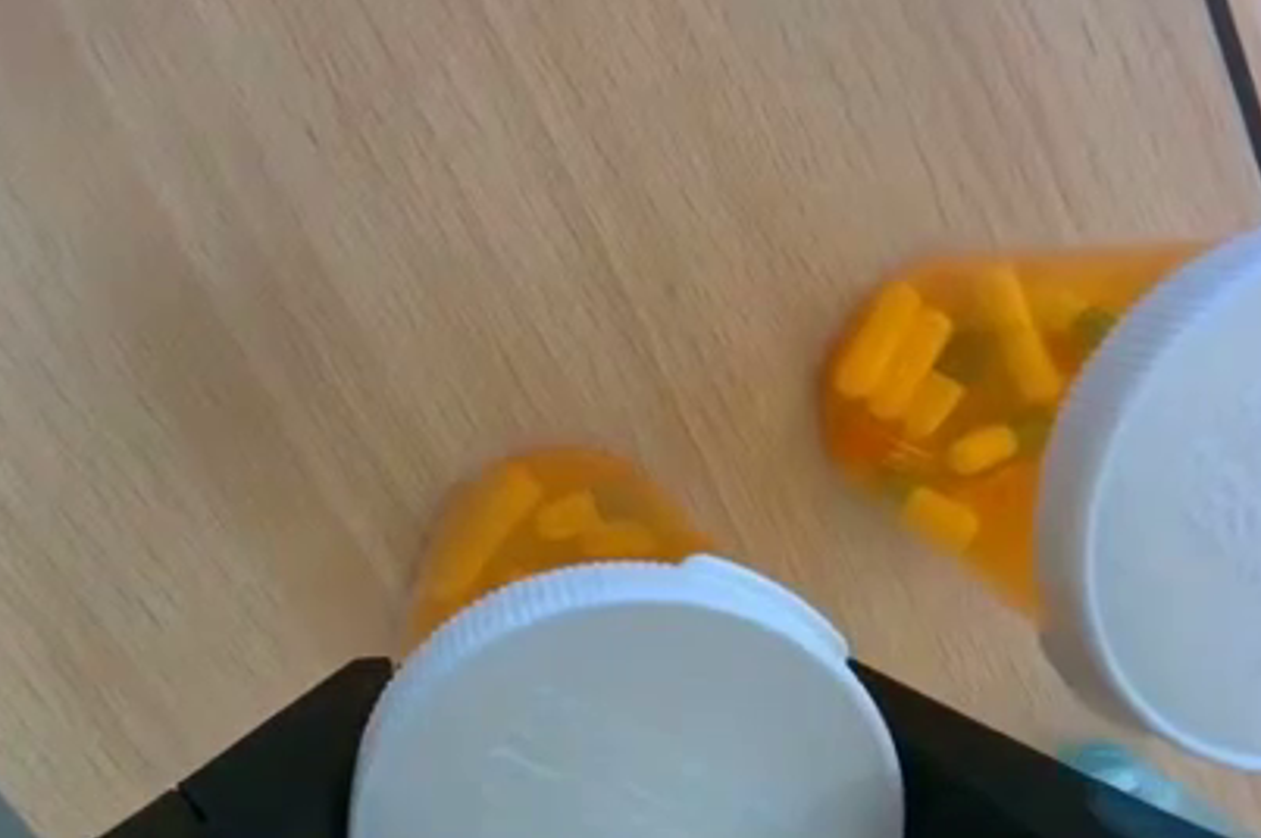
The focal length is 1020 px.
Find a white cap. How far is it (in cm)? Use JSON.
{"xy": [627, 795], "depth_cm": 8.0}
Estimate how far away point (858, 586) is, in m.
0.15
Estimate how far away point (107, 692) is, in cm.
14.4
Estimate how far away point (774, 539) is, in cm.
14.5
